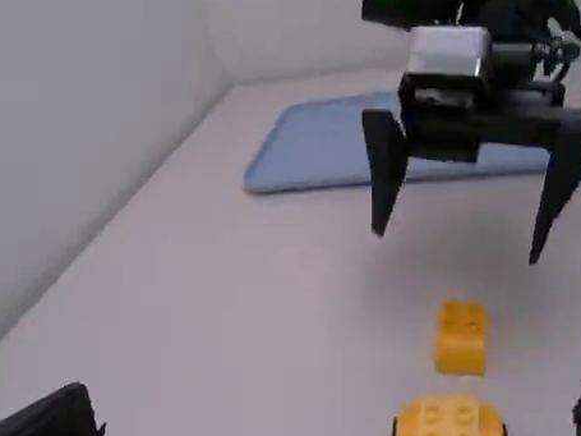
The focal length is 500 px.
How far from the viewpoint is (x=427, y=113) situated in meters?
0.33

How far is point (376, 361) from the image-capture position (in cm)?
34.6

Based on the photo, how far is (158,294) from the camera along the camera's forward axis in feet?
1.56

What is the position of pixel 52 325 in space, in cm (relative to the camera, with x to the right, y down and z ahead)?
(-21.7, 9.9, 47.5)

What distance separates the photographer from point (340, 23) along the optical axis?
0.91 metres

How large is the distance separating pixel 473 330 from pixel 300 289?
0.526 ft

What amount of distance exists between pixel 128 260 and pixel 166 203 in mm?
114

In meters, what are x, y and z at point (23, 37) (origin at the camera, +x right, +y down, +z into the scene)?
(-0.282, -0.191, 0.557)

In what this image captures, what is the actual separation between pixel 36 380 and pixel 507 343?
36.6 centimetres

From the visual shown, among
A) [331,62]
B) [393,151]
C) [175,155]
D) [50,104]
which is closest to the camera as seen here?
[393,151]

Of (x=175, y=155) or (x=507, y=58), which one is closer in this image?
(x=507, y=58)

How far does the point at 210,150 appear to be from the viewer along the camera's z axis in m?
0.76

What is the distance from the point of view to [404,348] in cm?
34.9

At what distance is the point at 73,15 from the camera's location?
629mm

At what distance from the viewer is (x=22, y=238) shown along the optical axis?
0.53 m

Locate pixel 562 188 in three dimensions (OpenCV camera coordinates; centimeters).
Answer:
(15.3, -1.7, 26.7)

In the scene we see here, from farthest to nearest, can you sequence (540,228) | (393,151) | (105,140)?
(105,140) > (393,151) > (540,228)

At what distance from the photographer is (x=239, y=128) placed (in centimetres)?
81.2

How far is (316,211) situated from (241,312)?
0.16 meters

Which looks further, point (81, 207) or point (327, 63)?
point (327, 63)

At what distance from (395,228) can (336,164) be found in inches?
6.45

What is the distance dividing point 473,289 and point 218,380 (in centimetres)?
20.6

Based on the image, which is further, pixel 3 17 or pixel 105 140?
pixel 105 140
